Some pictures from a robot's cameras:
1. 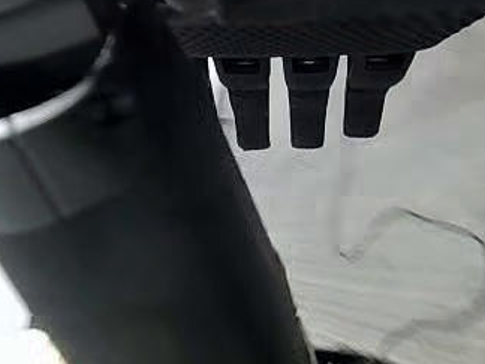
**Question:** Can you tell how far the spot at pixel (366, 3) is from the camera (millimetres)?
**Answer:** About 60 mm.

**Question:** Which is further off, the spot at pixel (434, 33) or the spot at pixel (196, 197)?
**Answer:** The spot at pixel (434, 33) is deeper.

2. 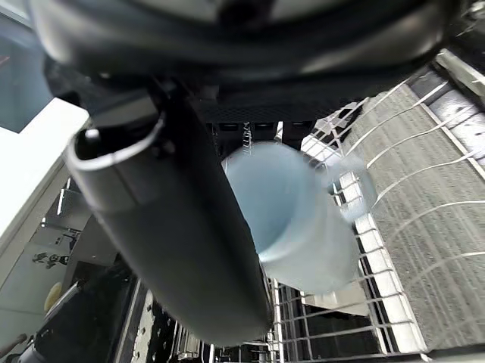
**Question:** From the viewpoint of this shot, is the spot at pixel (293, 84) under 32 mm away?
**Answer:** no

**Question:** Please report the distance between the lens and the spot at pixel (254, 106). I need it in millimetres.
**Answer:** Roughly 70 mm.

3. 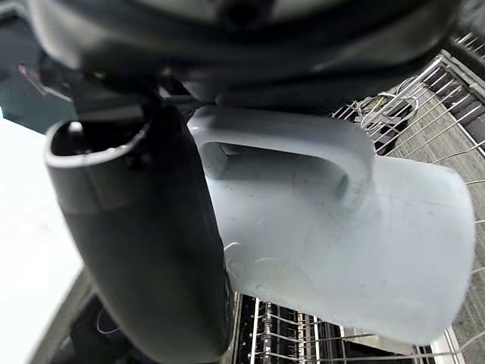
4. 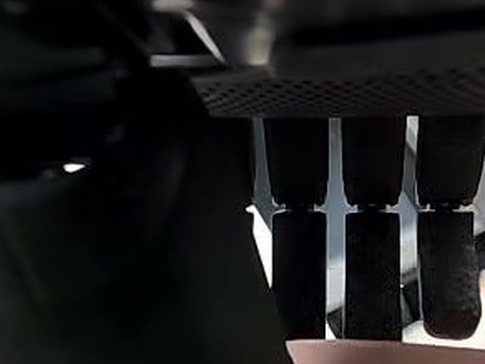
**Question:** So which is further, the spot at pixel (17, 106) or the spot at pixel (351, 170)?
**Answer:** The farther one is the spot at pixel (351, 170).

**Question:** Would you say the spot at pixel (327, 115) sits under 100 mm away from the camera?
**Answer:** yes

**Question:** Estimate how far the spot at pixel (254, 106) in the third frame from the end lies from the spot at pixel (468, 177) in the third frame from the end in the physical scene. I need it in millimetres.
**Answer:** About 249 mm apart.

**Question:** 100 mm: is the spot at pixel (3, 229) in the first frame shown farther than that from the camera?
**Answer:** no

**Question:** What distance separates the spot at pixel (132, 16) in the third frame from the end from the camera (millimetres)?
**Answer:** It's roughly 39 mm from the lens.

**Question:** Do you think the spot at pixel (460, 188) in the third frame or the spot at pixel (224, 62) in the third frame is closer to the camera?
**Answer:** The nearer one is the spot at pixel (224, 62) in the third frame.

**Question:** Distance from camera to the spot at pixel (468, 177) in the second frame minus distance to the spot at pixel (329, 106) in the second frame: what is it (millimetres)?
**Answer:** The gap is 141 mm.

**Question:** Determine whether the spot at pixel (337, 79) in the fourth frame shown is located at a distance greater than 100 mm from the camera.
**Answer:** no

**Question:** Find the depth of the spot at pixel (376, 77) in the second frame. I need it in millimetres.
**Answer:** About 55 mm from the camera.

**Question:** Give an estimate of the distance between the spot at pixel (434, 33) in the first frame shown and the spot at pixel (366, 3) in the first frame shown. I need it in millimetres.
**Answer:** Roughly 23 mm in a straight line.

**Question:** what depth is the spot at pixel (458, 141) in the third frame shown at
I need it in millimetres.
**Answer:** About 635 mm from the camera.

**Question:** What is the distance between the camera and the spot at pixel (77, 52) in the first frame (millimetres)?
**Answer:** Close to 50 mm.

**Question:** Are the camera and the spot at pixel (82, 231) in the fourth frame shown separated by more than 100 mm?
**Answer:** no

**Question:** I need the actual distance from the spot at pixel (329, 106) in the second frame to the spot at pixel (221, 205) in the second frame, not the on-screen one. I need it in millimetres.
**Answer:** That's roughly 45 mm.

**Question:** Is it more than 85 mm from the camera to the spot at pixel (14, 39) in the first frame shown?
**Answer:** no

